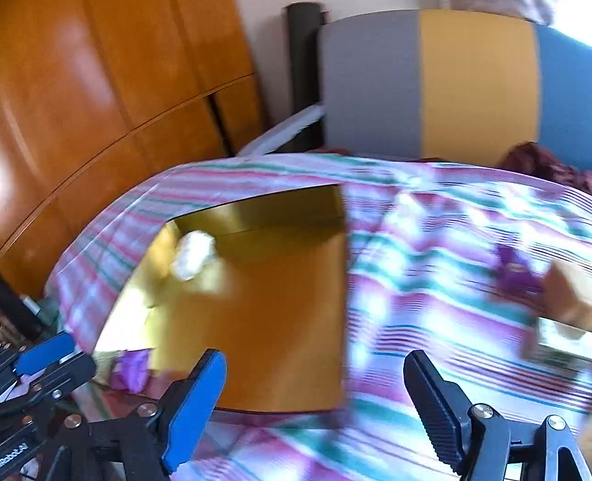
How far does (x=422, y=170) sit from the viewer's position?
47.7 cm

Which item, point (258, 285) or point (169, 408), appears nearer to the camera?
point (169, 408)

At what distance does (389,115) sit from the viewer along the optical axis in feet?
2.807

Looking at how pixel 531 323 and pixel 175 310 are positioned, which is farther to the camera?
pixel 175 310

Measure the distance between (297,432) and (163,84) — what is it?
1.208 m

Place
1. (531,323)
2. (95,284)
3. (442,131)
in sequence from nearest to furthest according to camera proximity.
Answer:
(531,323) < (95,284) < (442,131)

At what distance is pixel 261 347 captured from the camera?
25.9 cm

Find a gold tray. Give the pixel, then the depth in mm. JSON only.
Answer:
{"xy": [278, 322], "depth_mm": 277}

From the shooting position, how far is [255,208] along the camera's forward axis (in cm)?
39.3

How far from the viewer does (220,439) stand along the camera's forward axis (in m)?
0.190

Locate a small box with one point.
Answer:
(563, 345)

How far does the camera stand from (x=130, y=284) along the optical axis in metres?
0.321

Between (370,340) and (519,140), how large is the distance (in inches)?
32.47

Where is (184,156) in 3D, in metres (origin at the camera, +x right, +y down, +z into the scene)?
(-0.476, -0.368, 1.102)

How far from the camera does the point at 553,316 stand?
0.174 m

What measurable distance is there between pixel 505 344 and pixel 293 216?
0.304 metres

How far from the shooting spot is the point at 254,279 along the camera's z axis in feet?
1.099

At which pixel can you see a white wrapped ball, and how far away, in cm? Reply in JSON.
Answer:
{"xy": [193, 253], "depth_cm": 35.9}

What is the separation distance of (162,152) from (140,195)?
1.193 feet

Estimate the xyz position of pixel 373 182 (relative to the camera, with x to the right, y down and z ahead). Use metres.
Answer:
(0.123, -0.094, 0.433)
